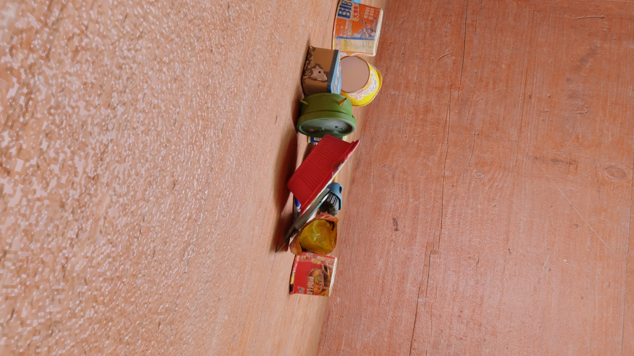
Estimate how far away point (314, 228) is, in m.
0.95
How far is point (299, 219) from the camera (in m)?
0.95
